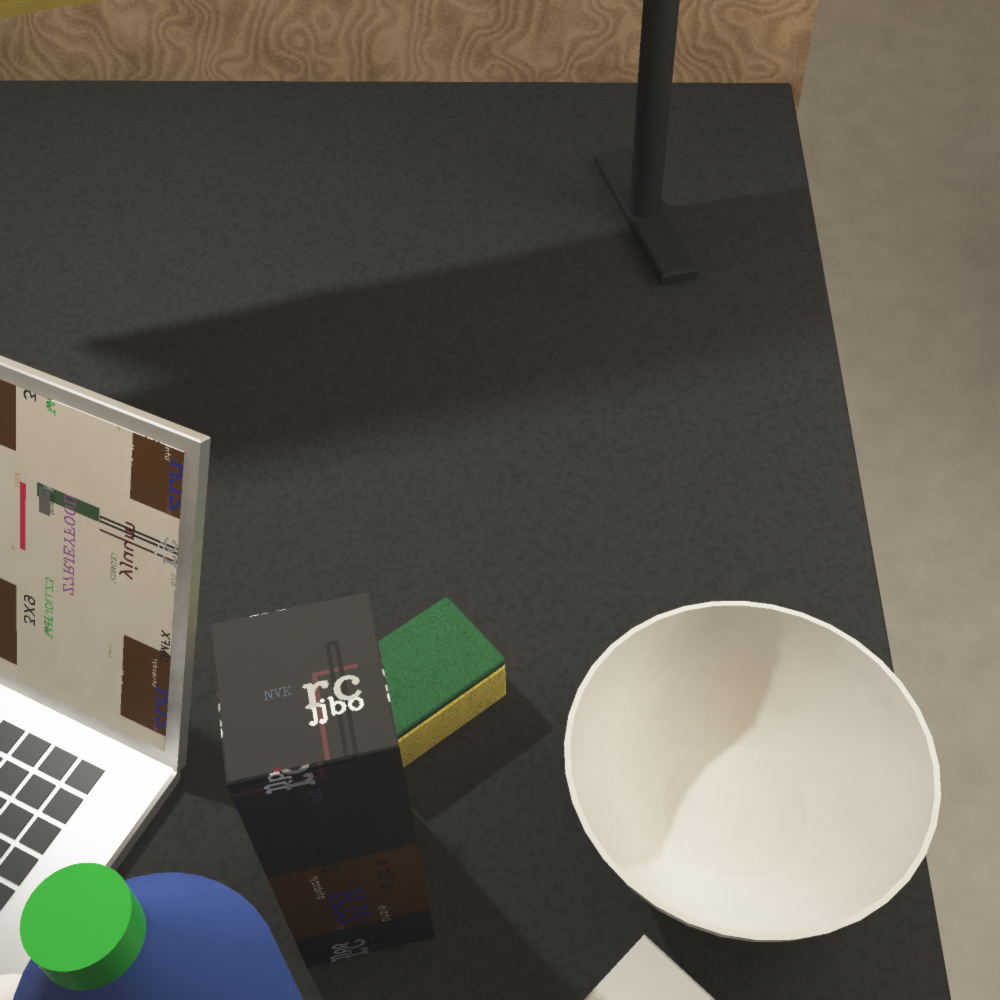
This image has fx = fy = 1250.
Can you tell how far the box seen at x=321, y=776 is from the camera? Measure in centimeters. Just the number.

48.4

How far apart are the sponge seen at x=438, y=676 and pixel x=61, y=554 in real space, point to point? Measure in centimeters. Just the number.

21.4

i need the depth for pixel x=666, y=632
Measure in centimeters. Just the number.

69.0

